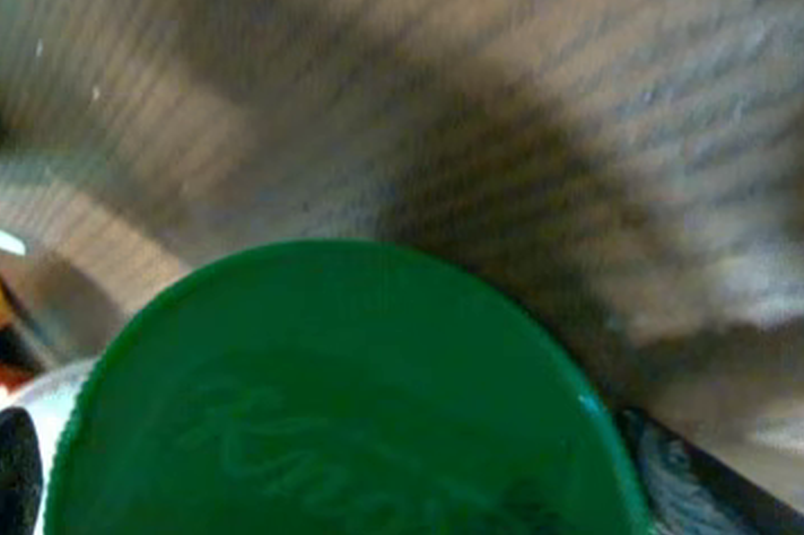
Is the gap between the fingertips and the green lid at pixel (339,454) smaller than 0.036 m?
Yes
